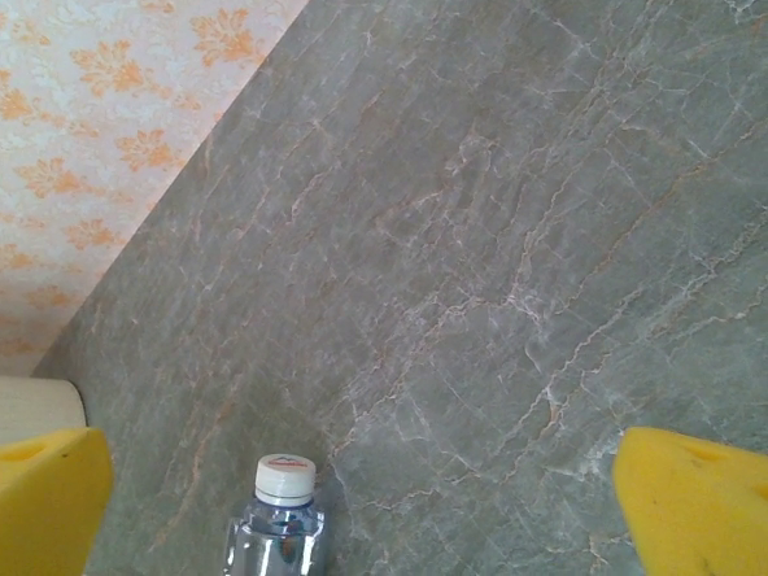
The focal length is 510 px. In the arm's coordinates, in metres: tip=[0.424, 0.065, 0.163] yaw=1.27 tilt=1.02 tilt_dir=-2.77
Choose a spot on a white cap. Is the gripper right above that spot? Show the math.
White cap: pixel (284, 481)
Where the gripper would land: (633, 425)
Error right in the image: about -0.165 m
Error up in the image: about -0.032 m
Image right, in the arm's axes = (cos(yaw), sin(yaw)) = (cos(1.27), sin(1.27)) = (0.296, 0.955)
Image up, in the arm's axes = (-sin(yaw), cos(yaw)) = (-0.955, 0.296)
Move = error right * image right + error up * image up = -0.165 * (0.296, 0.955) + (-0.032) * (-0.955, 0.296) = (-0.018, -0.167) m
Goal = tip + move = (0.424, 0.065) + (-0.018, -0.167) = (0.406, -0.102) m
Length of the move = sqrt((-0.018)^2 + (-0.167)^2) = 0.168 m
Lined up (within 0.02 m)? 0.168 >= 0.02, so no
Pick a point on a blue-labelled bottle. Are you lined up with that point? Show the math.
Blue-labelled bottle: pixel (279, 536)
Where the gripper would land: (633, 425)
Error right in the image: about -0.170 m
Error up in the image: about -0.060 m
Image right, in the arm's axes = (cos(yaw), sin(yaw)) = (cos(1.27), sin(1.27)) = (0.296, 0.955)
Image up, in the arm's axes = (-sin(yaw), cos(yaw)) = (-0.955, 0.296)
Move = error right * image right + error up * image up = -0.170 * (0.296, 0.955) + (-0.060) * (-0.955, 0.296) = (0.007, -0.180) m
Goal = tip + move = (0.424, 0.065) + (0.007, -0.180) = (0.431, -0.115) m
Length of the move = sqrt(0.007^2 + (-0.180)^2) = 0.180 m
Lined up (within 0.02 m)? 0.180 >= 0.02, so no
